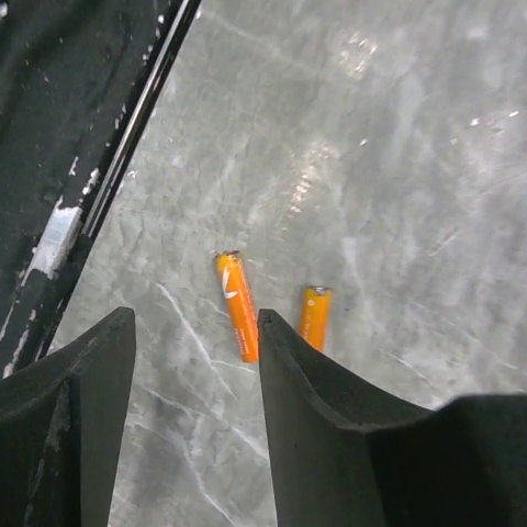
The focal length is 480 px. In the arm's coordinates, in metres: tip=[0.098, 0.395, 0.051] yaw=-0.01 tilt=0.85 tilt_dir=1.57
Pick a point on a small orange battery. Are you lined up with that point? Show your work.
Small orange battery: at (236, 293)
Going straight down, the gripper lands at: (198, 306)
Offset right in the picture ~ 0.015 m
Offset up in the picture ~ 0.006 m
Picture right, in the arm's axes = (cos(yaw), sin(yaw)) = (cos(-0.01), sin(-0.01)) = (1.000, -0.010)
Picture up, in the arm's axes = (-sin(yaw), cos(yaw)) = (0.010, 1.000)
Move = offset right * picture right + offset up * picture up = 0.015 * (1.000, -0.010) + 0.006 * (0.010, 1.000) = (0.015, 0.006) m
New position = tip + move = (0.098, 0.395) + (0.015, 0.006) = (0.113, 0.401) m
Distance to move = sqrt(0.015**2 + 0.006**2) = 0.016 m
Lined up (within 0.02 m)? 0.016 < 0.02, so yes
